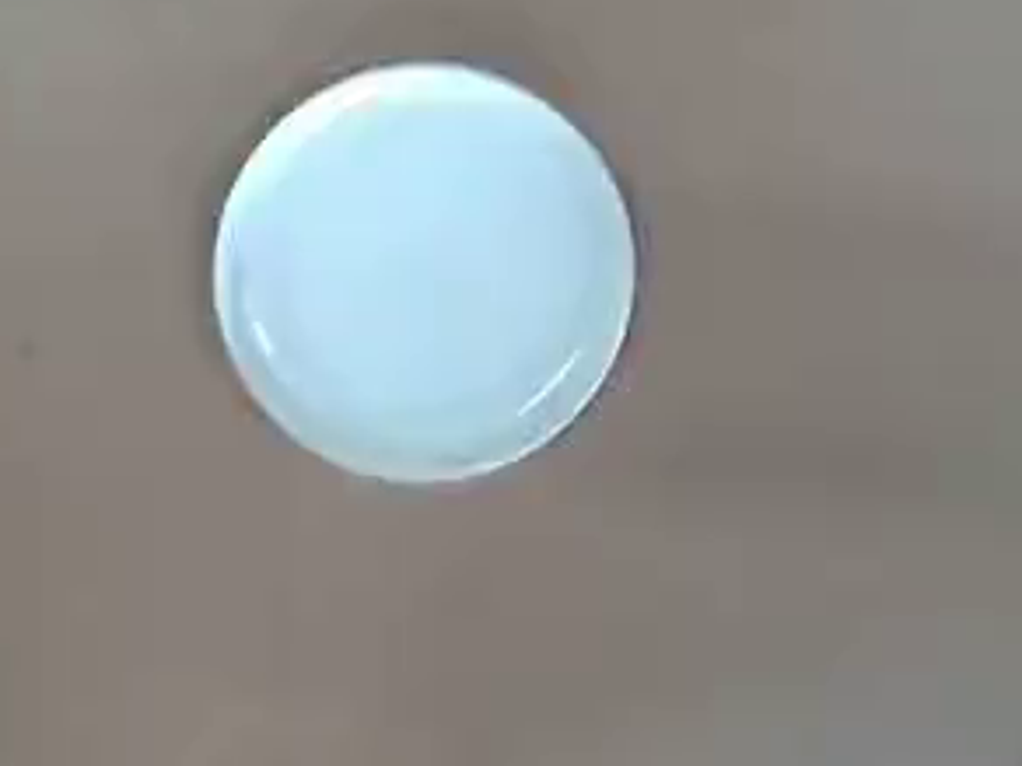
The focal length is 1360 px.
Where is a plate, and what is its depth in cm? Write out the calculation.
Location: (421, 236)
Opposite edges: (215, 272), (635, 272)
Span in the image = 635 − 215 = 420 px
Real span ≈ 18.6 cm
Distance from the camera = focal length × real span / span in the image = 1360 × 18.6 / 420 = 60.2 cm
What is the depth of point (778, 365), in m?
0.634
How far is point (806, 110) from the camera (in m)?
0.604
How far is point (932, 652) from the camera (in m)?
0.673
